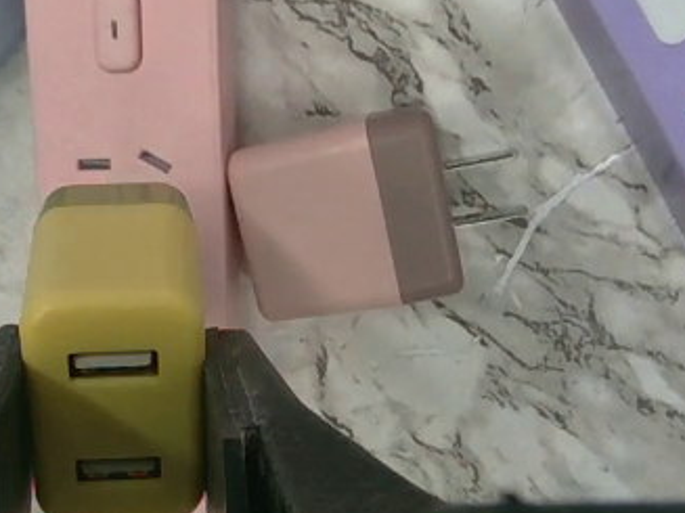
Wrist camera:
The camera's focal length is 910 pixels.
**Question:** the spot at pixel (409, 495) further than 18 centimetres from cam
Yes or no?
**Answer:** No

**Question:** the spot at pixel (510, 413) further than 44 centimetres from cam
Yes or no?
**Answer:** No

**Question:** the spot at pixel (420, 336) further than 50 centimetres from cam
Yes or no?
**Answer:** No

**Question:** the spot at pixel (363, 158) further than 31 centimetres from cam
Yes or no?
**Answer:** No

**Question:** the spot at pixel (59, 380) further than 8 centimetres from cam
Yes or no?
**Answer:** Yes

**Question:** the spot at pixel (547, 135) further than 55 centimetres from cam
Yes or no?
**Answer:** No

